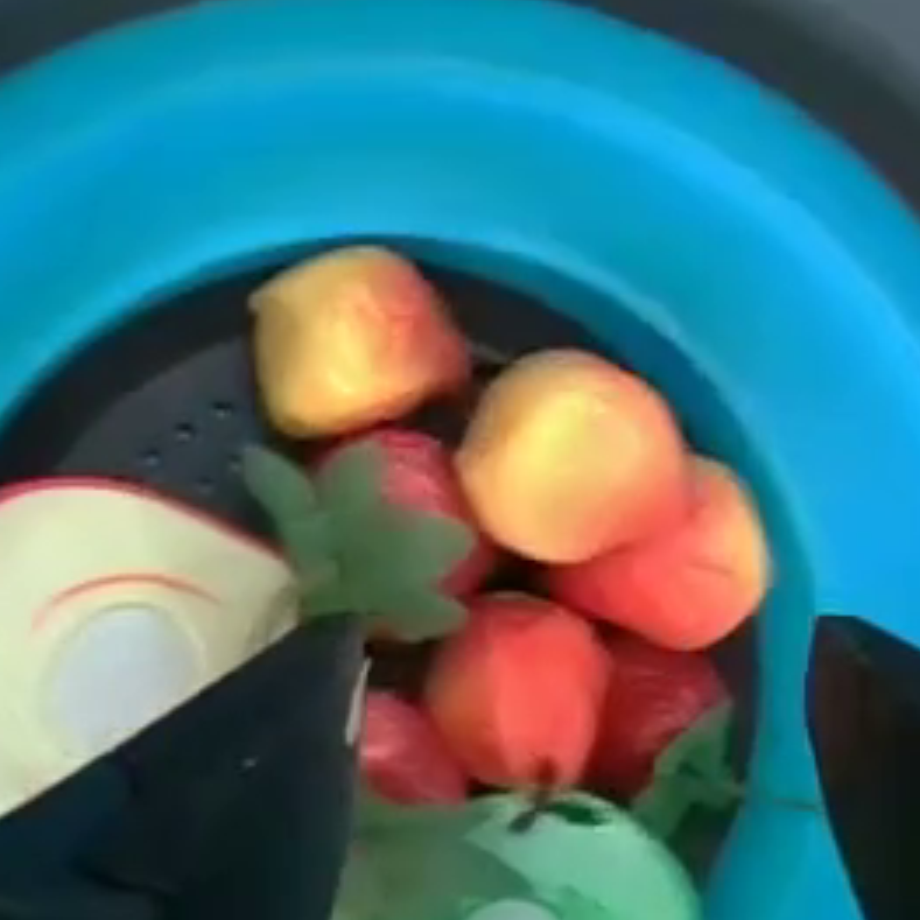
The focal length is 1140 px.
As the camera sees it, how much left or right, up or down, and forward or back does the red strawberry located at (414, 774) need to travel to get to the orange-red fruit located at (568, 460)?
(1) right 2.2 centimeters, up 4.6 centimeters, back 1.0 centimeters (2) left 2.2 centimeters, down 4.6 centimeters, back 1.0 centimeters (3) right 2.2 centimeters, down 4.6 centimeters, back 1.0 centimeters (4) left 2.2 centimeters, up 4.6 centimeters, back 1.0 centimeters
(1) right 2.2 centimeters, up 4.6 centimeters, back 1.0 centimeters
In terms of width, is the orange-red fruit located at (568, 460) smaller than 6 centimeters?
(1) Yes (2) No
(1) Yes
